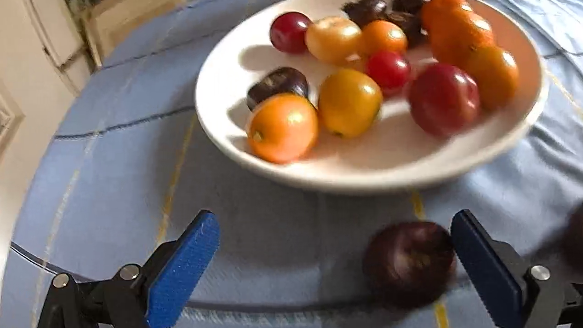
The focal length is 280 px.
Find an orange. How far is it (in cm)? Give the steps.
Pixel: (282, 125)
Endpoints: (247, 128), (318, 128)
Span in pixels = 318 - 247 = 71 px
True span ≈ 3.6 cm
Depth = focal length * true span / span in pixels = 280 * 3.6 / 71 = 14.2 cm
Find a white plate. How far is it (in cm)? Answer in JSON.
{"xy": [395, 156], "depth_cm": 15.2}
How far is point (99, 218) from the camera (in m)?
0.16
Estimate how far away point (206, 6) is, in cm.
44.2
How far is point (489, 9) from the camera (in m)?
0.21
